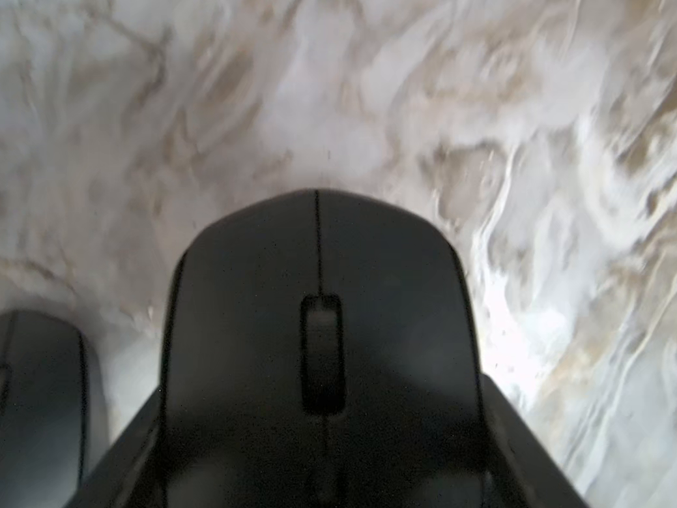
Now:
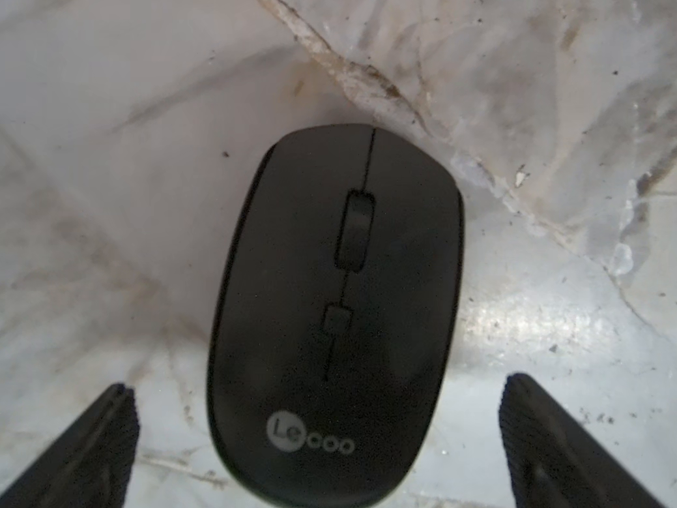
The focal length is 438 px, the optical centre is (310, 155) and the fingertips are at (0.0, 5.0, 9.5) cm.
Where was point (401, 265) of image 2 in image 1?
[29, 411]
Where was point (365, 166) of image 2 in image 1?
[4, 345]
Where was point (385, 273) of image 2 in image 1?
[17, 421]
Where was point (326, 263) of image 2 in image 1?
out of view
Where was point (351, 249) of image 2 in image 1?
out of view
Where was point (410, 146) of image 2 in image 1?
[43, 318]
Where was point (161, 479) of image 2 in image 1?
out of view
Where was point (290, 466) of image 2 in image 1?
out of view
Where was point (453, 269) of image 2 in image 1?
[80, 401]
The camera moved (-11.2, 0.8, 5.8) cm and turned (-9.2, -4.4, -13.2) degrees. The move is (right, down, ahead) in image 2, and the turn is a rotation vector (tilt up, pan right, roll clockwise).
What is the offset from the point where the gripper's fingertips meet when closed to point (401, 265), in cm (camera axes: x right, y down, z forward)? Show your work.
Same point in image 1: (29, 411)
Lens distortion: small
Corrected for the turn = (29, 411) rotated by (9.2, 4.4, 13.2) degrees = (52, 258)
Parallax in x = 52 - 401 = -349 px
Pixels from centre = 52 - 310 = -258 px
Depth = (focal length * move right - pixels from centre * move ahead) / parallax = (438 * (-11.2) - (-258) * 5.8) / (-349) = (-4905.6 - (-1496.4)) / (-349) = -3409.2 / (-349) = 9.8 cm
Right of the camera ≈ 2.0 cm
Down from the camera ≈ 2.3 cm
Offset = (right, down, depth) - fingertips = (2.0, 2.3, 9.8) - (0.0, 5.0, 9.5) = (2.0, -2.7, 0.3) cm
Between the fingers? no
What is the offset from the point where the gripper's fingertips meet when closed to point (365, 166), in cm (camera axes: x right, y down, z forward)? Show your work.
Same point in image 1: (4, 345)
Lens distortion: small
Corrected for the turn = (4, 345) rotated by (9.2, 4.4, 13.2) degrees = (38, 197)
Parallax in x = 38 - 365 = -327 px
Pixels from centre = 38 - 310 = -272 px
Depth = (focal length * move right - pixels from centre * move ahead) / parallax = (438 * (-11.2) - (-272) * 5.8) / (-327) = (-4905.6 - (-1577.6)) / (-327) = -3328 / (-327) = 10.2 cm
Right of the camera = (x - centre x) * depth / focal length = (365 - 310) * 10.2 / 438 = 1.3 cm
Down from the camera = (y - centre y) * depth / focal length = (166 - 155) * 10.2 / 438 = 0.3 cm
Offset = (right, down, depth) - fingertips = (1.3, 0.3, 10.2) - (0.0, 5.0, 9.5) = (1.3, -4.7, 0.7) cm
Between the fingers? no
